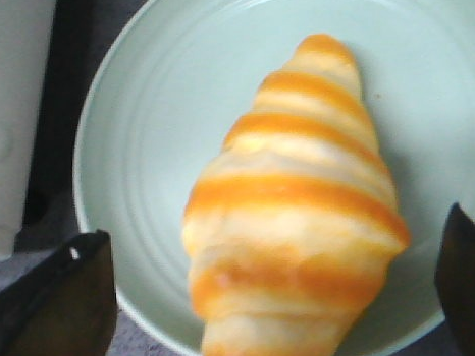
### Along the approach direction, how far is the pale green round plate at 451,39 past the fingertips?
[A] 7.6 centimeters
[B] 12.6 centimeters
[B] 12.6 centimeters

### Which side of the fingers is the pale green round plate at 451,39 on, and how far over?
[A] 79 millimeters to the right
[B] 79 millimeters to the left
[A] 79 millimeters to the right

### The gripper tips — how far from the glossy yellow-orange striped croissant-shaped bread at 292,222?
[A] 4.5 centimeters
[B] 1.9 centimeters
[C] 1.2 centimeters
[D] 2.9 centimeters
[A] 4.5 centimeters

